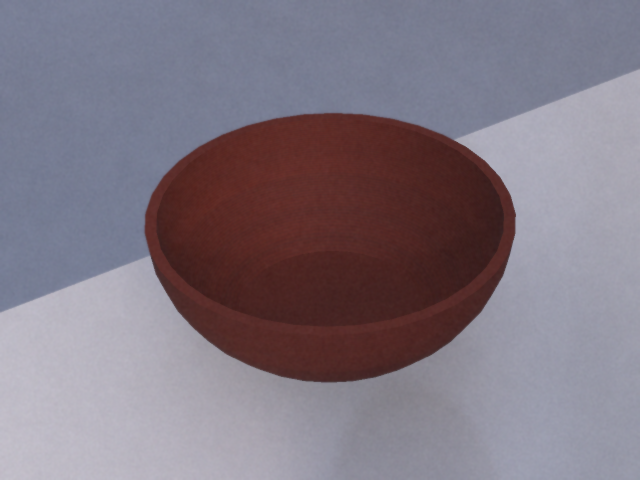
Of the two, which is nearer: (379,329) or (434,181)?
(379,329)

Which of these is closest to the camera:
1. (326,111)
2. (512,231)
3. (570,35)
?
(512,231)

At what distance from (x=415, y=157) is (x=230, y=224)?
0.179 feet

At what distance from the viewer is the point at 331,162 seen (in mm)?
440

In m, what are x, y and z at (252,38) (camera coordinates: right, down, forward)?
(-0.083, -0.249, 1.930)

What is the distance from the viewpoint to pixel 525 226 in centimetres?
45.2

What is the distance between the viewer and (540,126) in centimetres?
49.4

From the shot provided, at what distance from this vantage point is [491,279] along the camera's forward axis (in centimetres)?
37.8

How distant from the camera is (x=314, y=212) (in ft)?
1.445

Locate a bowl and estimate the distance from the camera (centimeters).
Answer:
(330,243), 43.9 centimeters

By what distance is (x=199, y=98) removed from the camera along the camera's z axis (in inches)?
71.73

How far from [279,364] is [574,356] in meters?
0.083

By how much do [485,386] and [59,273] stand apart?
47.47 inches

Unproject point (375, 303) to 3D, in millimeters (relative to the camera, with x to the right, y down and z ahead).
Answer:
(15, 17, 419)

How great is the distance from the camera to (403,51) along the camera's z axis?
189.9cm

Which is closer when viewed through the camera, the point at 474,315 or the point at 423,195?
the point at 474,315

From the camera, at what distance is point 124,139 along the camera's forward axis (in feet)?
5.762

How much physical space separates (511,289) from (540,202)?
0.139ft
